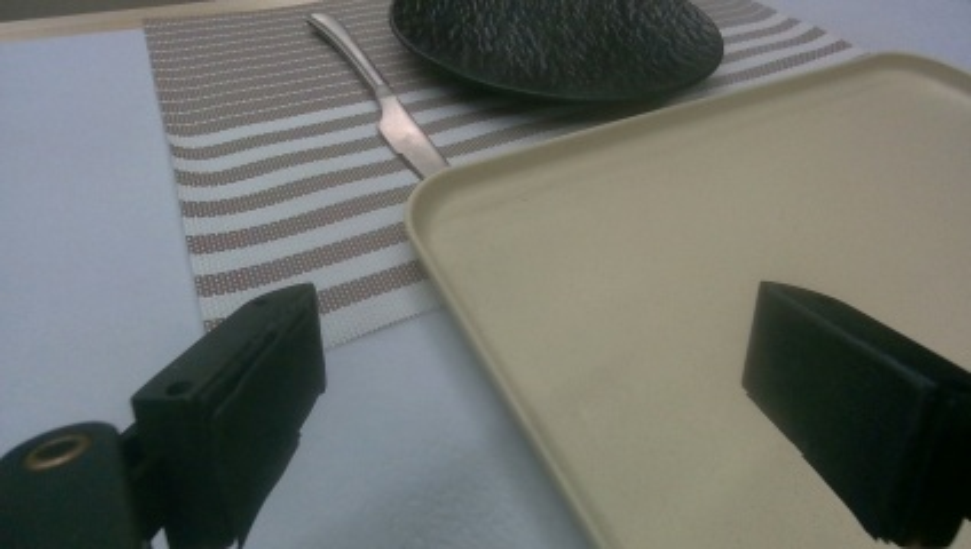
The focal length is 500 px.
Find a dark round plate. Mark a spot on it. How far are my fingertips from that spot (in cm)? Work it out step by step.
Where the fingertips would meet: at (528, 307), depth: about 11.4 cm
Dark round plate: at (578, 51), depth: about 31.4 cm
Ahead = object depth - fingertip depth = 31.4 - 11.4 = 20.0 cm
Right of the fingertips: about 4.9 cm
Down from the fingertips: about -14.9 cm
Distance = sqrt(ahead^2 + right^2 + down^2) = sqrt(20.0^2 + 4.9^2 + (-14.9)^2) = 25.4 cm
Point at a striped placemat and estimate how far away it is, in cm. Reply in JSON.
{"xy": [294, 181], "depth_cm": 22.6}
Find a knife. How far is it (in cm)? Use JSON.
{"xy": [401, 133], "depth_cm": 25.4}
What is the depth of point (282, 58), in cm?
30.5
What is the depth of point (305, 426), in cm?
15.2
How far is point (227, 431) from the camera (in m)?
0.06
